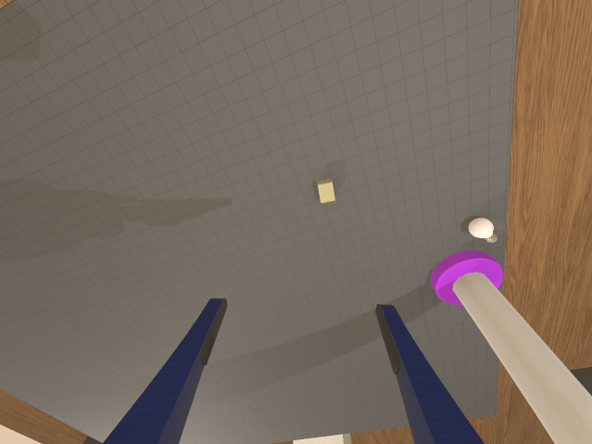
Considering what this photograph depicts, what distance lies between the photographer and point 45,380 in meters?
0.556

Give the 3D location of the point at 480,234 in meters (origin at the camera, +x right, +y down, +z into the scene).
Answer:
(0.226, 0.016, 0.305)

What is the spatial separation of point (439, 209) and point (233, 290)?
0.318 meters

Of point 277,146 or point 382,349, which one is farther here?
point 382,349

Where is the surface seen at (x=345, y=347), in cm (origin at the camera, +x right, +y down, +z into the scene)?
(9.2, 23.4, 46.7)

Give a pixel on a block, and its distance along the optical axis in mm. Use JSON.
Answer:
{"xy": [326, 190], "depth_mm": 293}

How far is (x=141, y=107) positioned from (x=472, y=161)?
14.41 inches

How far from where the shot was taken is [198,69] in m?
0.243

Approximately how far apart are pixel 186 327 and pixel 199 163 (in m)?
0.313

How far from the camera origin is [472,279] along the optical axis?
1.085 feet

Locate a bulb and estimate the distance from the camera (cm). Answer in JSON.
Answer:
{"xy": [483, 229], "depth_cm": 30.1}

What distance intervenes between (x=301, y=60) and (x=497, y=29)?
0.176 metres

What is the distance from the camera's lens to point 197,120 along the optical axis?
10.51 inches

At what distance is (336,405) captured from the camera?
585 mm

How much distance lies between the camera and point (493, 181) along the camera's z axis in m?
0.294

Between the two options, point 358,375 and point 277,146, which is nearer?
point 277,146

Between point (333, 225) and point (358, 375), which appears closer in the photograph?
point (333, 225)

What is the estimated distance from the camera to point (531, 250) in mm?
1472

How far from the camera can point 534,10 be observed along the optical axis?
916 mm
